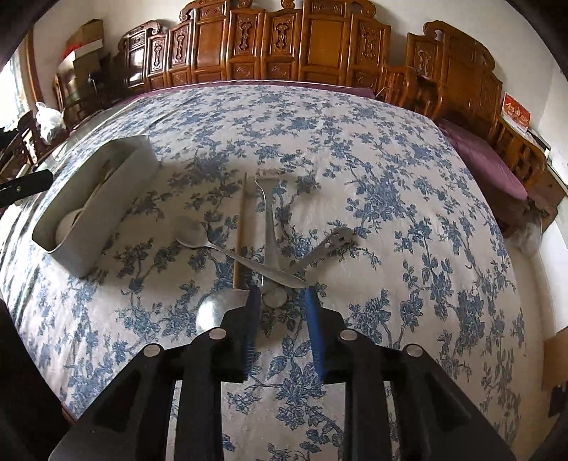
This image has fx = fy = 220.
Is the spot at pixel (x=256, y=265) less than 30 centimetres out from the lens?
Yes.
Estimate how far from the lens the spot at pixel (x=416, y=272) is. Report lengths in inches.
7.1 inches.
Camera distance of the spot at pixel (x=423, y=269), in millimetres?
182 millimetres.
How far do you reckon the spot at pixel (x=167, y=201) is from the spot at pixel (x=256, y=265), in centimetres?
14.2 centimetres.
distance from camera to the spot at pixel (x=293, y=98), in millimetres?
452 millimetres.
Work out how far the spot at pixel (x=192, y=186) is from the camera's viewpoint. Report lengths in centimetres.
24.7 centimetres.
